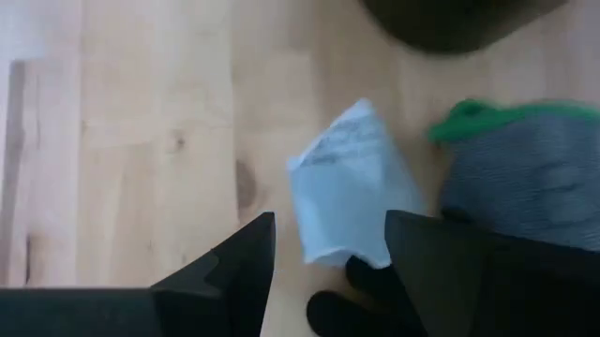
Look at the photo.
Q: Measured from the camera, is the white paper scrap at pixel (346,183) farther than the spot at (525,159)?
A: Yes.
